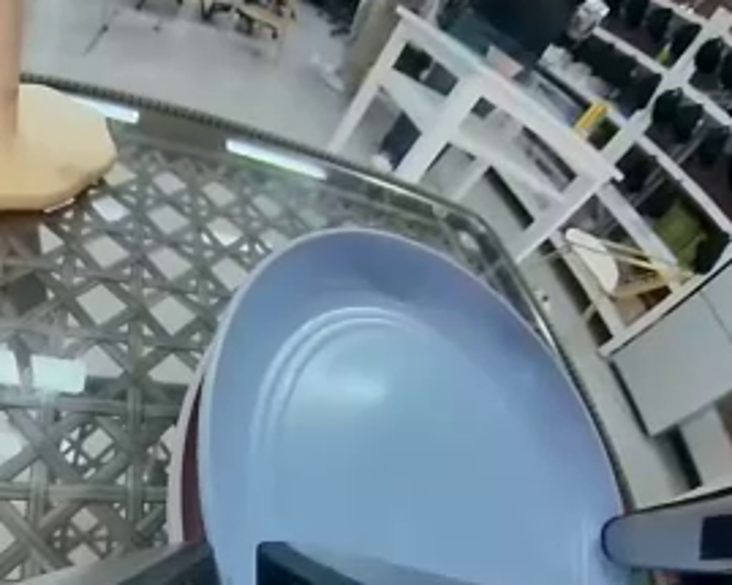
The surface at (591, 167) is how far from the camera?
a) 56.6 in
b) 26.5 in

a

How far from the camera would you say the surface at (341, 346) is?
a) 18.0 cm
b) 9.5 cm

a

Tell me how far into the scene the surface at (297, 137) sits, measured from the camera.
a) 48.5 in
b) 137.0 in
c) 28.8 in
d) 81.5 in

d

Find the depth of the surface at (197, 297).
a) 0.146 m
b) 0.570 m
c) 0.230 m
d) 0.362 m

c

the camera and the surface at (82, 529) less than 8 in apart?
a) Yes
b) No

a

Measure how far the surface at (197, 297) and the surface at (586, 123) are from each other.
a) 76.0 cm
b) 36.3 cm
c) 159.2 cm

c

